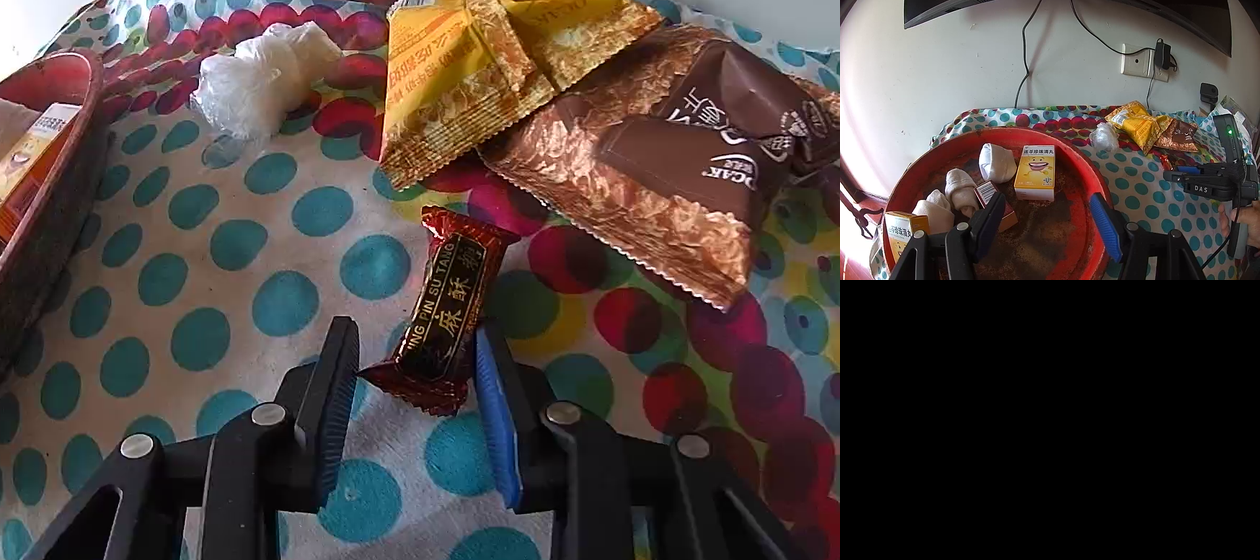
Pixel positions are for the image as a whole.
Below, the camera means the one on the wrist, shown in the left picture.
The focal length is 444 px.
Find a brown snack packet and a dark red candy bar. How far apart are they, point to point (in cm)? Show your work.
Brown snack packet: pixel (667, 160), depth ≈ 11.6 cm
Dark red candy bar: pixel (451, 296), depth ≈ 12.2 cm
Gap in the image plane ≈ 7.6 cm
Depth gap = 12.2 - 11.6 = 0.6 cm
Straight-line distance = √(gap in the image plane² + depth gap²) = √(7.6² + 0.6²) = 7.6 cm
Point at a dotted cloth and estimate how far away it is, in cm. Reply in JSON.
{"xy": [242, 275], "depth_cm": 15.2}
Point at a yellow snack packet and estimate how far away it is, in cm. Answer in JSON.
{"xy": [473, 52], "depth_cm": 14.8}
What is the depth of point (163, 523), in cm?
5.2
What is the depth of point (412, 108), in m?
0.159
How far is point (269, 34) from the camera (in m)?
0.195
